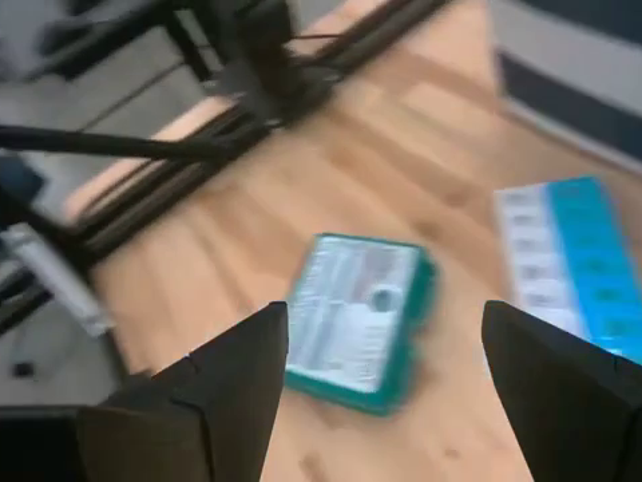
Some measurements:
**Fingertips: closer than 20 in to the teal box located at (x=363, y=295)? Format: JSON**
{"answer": true}

